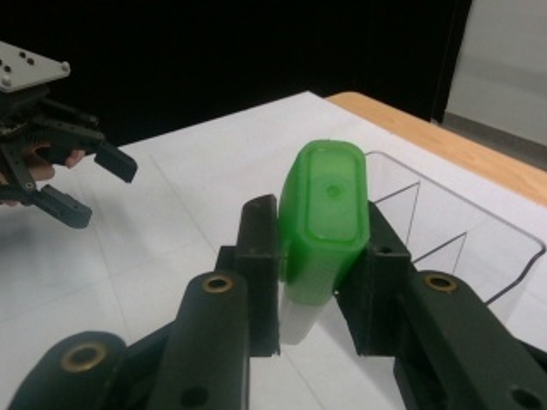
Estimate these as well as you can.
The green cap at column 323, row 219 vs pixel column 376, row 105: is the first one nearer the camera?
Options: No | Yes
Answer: Yes
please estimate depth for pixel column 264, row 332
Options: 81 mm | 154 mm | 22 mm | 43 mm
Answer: 81 mm
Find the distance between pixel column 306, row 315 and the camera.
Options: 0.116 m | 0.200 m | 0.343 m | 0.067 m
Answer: 0.116 m
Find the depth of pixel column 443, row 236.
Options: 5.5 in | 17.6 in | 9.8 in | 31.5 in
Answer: 9.8 in
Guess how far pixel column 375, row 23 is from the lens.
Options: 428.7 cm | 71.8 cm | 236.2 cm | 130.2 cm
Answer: 130.2 cm
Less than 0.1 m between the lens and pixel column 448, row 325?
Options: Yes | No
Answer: Yes
